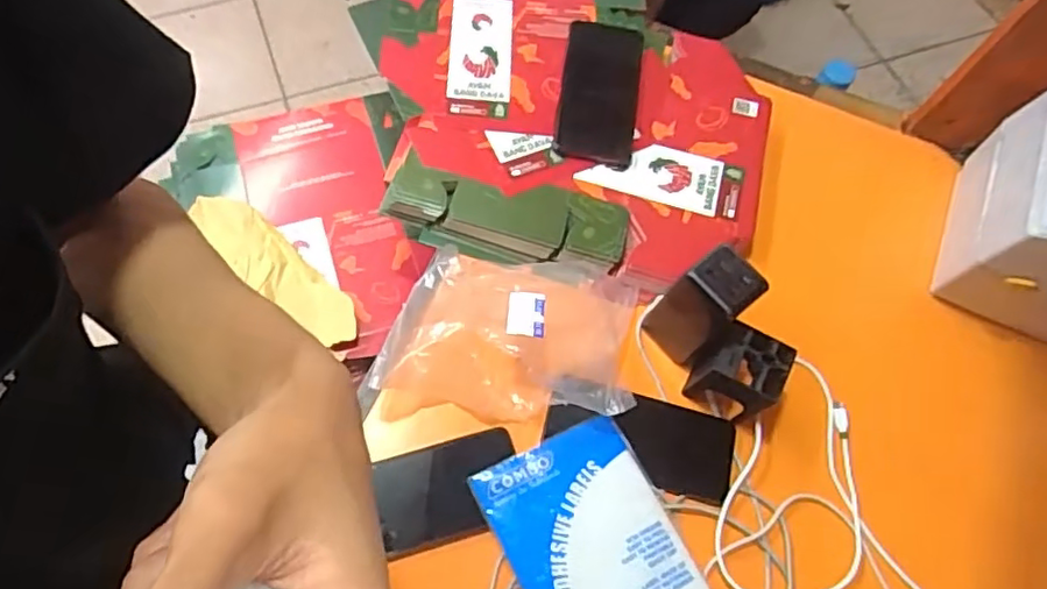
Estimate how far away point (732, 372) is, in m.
0.579
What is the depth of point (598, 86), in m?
0.717
